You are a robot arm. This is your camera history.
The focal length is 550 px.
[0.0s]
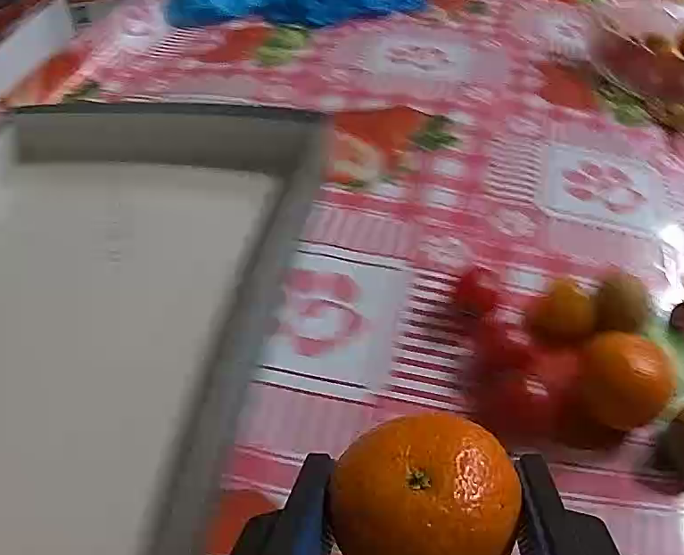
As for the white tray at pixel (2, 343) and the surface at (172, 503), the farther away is the white tray at pixel (2, 343).
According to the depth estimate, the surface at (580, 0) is 50.3 centimetres from the camera.
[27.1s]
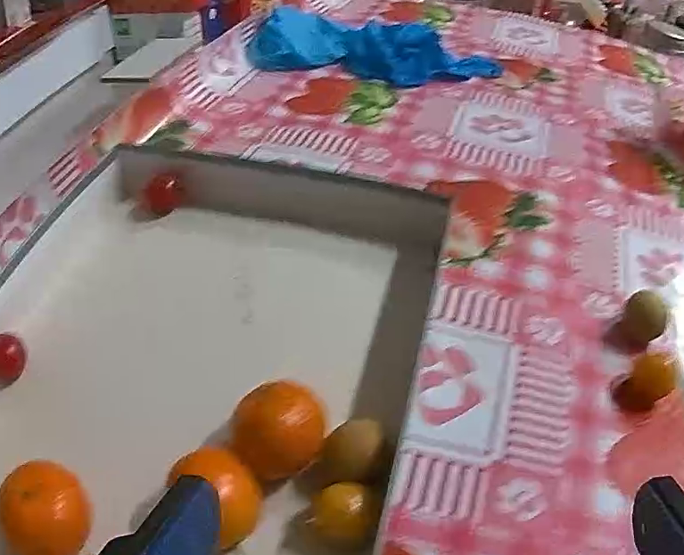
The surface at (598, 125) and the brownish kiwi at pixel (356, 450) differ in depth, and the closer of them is the brownish kiwi at pixel (356, 450).
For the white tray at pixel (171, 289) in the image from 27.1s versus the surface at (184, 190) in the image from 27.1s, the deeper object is the surface at (184, 190) in the image from 27.1s.
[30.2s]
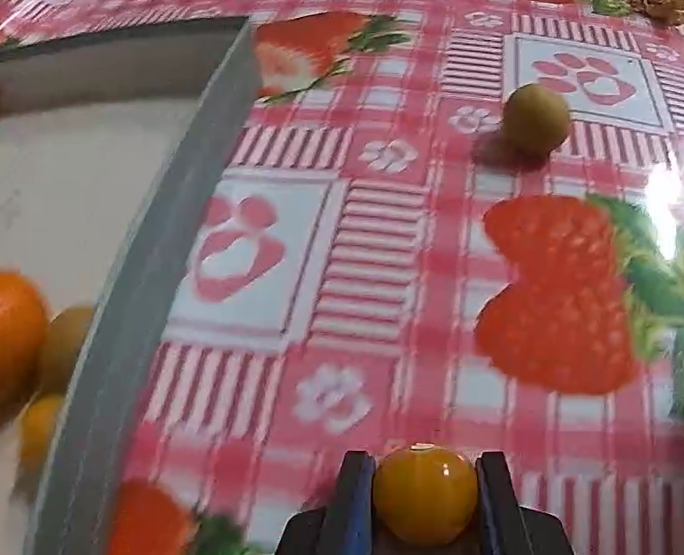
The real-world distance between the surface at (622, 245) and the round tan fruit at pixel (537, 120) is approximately 5.3 centimetres.
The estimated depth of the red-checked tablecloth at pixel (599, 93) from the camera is 21.7 centimetres.
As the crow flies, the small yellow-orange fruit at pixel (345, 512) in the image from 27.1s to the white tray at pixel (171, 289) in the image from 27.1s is 15.5 centimetres.
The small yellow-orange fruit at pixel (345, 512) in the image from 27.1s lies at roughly 17.9 centimetres from the camera.
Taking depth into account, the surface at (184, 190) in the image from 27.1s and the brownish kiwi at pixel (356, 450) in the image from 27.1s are 20.1 centimetres apart.
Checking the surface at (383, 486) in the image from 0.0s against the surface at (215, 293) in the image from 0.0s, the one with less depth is the surface at (383, 486) in the image from 0.0s.
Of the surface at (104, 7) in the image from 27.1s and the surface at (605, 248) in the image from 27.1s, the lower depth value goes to the surface at (605, 248) in the image from 27.1s.
